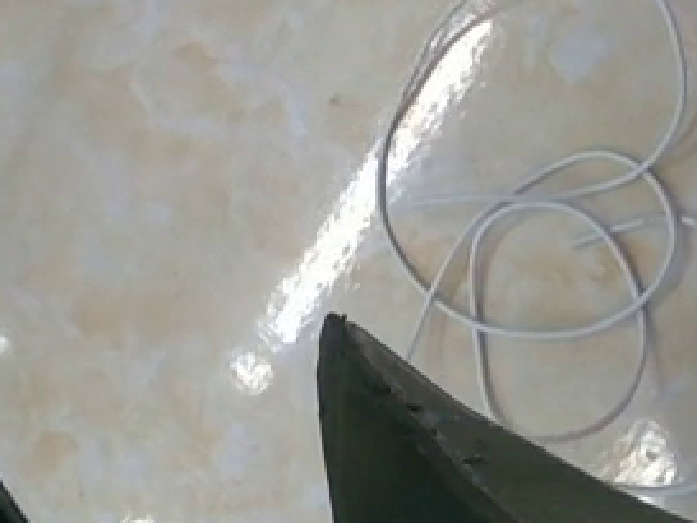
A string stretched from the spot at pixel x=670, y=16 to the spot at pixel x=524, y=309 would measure 8.2 cm.
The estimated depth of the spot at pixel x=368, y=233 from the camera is 30.0 cm.
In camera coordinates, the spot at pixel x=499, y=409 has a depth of 27.8 cm.
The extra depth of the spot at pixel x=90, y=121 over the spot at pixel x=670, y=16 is 10.1 cm.
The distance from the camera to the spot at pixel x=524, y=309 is 27.6 cm.
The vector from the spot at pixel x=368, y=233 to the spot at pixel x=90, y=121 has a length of 12.5 cm.
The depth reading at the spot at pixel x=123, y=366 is 34.6 cm.
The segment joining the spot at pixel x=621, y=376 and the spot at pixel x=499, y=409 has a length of 3.3 cm.
